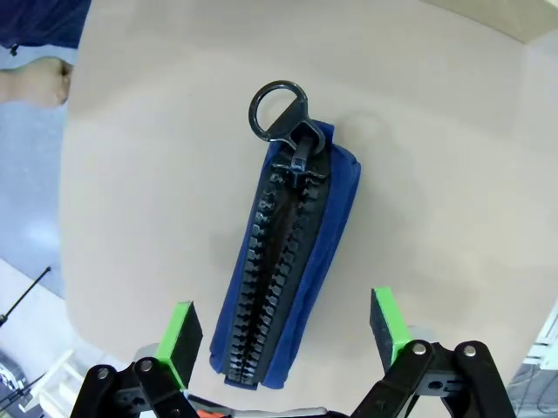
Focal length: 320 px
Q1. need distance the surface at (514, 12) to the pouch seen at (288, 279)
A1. The distance is about 12.4 in.

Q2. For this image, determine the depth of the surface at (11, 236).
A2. The camera is 62.5 in from the surface at (11, 236).

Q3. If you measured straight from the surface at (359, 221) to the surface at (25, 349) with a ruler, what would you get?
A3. Straight line: 118.5 in.

